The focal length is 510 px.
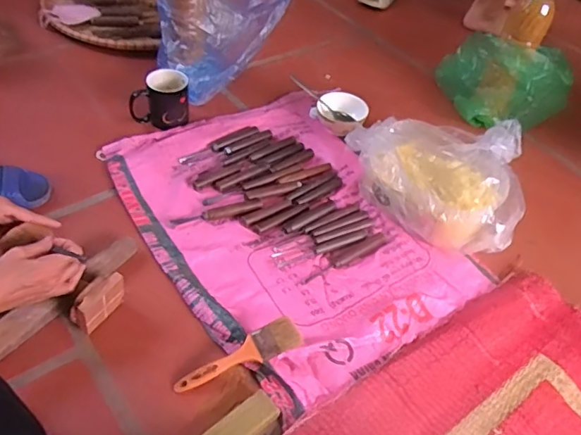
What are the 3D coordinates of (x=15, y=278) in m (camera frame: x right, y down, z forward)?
(-0.336, 0.075, 0.623)

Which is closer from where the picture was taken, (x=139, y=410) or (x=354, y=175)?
(x=139, y=410)

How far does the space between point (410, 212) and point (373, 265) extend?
11.0cm

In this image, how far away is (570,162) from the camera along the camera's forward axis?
111.7cm

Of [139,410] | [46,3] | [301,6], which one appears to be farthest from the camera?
[301,6]

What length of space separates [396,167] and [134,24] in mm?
788

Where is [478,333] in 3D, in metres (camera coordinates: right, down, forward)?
(0.286, 0.178, 0.777)

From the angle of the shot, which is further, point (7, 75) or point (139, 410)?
point (7, 75)

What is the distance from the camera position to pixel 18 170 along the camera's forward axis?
0.858 meters

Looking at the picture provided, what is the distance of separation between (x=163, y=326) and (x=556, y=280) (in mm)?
673

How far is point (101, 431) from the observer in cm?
63.8

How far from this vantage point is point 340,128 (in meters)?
1.050

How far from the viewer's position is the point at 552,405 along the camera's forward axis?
0.718 m

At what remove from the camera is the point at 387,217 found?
36.64 inches

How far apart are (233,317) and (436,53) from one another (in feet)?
3.166

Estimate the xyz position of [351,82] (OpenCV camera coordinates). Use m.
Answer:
(0.147, -0.326, 1.229)

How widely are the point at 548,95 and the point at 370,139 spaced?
1.531ft

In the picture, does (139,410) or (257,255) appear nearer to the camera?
(139,410)

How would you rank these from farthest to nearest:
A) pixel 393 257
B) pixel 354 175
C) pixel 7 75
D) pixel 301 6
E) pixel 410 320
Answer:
1. pixel 301 6
2. pixel 7 75
3. pixel 354 175
4. pixel 393 257
5. pixel 410 320

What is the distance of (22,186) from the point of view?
0.854 meters

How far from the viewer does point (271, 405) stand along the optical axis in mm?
667

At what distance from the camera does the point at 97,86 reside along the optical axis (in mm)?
1190

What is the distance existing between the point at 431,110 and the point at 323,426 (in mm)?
819
